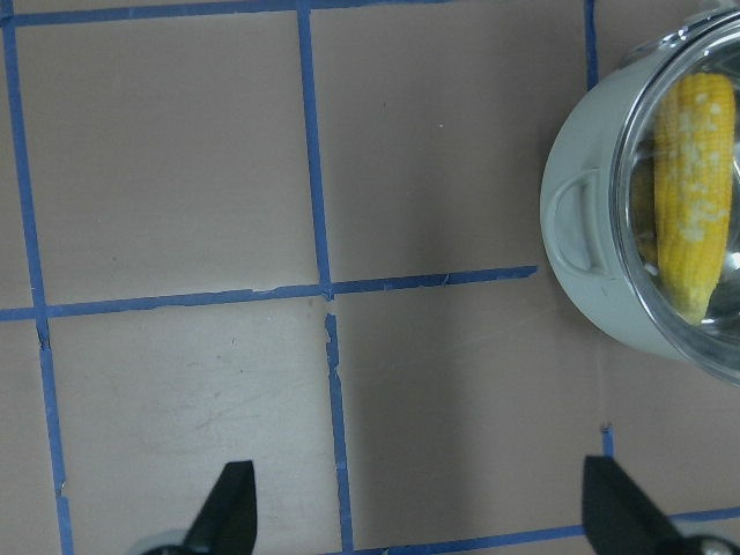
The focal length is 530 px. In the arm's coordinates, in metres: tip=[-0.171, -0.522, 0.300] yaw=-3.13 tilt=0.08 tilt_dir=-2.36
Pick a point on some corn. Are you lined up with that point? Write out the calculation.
Corn: at (694, 207)
Going straight down, the gripper lands at: (368, 327)
Offset right in the image ≈ 0.228 m
Offset up in the image ≈ 0.094 m
Image right, in the arm's axes = (cos(yaw), sin(yaw)) = (cos(-3.13), sin(-3.13)) = (-1.000, -0.012)
Image up, in the arm's axes = (-sin(yaw), cos(yaw)) = (0.012, -1.000)
Move = offset right × image right + offset up × image up = 0.228 × (-1.000, -0.012) + 0.094 × (0.012, -1.000) = (-0.227, -0.097) m
Target = tip + move = (-0.171, -0.522) + (-0.227, -0.097) = (-0.398, -0.619) m
Length of the move = √((-0.227)² + (-0.097)²) = 0.247 m
Lined up (within 0.02 m)? 0.247 ≥ 0.02, so no
